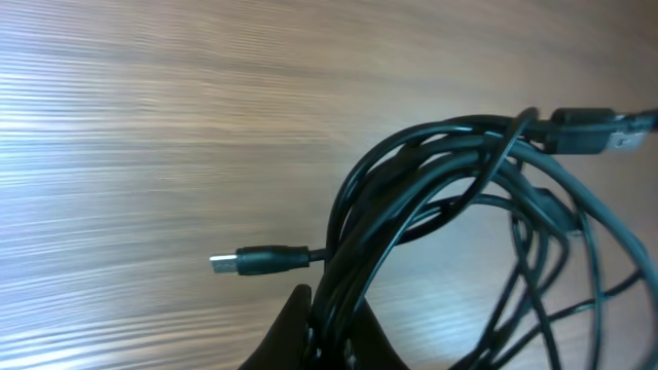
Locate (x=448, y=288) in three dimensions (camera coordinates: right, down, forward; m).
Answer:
(0.120, 0.103, 0.335)

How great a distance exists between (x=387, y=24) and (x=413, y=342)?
0.971ft

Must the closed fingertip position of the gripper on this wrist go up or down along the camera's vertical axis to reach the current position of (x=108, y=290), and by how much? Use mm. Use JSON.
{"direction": "down", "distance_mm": 36}

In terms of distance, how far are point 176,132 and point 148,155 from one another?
0.024m

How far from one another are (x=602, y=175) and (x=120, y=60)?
0.530m

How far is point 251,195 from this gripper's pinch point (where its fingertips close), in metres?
0.168

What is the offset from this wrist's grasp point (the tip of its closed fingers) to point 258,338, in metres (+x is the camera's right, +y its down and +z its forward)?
(-0.055, 0.087, 0.167)

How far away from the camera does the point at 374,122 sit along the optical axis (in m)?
0.287

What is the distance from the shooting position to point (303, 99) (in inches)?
10.27

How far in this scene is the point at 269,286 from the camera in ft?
0.861

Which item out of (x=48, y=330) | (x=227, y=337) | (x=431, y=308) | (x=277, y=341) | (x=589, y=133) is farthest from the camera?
(x=431, y=308)

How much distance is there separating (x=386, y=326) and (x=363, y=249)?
0.261 metres

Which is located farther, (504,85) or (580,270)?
(580,270)

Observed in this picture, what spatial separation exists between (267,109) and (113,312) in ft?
0.577

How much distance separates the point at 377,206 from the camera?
8.2 cm

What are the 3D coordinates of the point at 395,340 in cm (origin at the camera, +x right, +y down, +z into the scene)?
(6.2, 14.7, 31.5)

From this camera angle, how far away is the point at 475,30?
1.056 ft

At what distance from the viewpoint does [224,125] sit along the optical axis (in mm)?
239

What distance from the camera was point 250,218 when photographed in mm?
252

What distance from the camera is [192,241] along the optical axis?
9.35 inches

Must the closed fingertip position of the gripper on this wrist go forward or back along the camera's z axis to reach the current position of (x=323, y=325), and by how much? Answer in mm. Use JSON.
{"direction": "back", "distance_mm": 18}

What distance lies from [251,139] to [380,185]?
0.586 ft

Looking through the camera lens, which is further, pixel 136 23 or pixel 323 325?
pixel 136 23

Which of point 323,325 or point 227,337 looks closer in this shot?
point 323,325

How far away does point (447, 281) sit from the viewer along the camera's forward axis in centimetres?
33.4

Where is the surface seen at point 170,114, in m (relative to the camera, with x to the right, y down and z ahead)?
(-0.108, -0.048, 0.225)

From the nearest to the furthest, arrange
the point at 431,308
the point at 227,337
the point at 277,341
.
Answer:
the point at 277,341, the point at 227,337, the point at 431,308
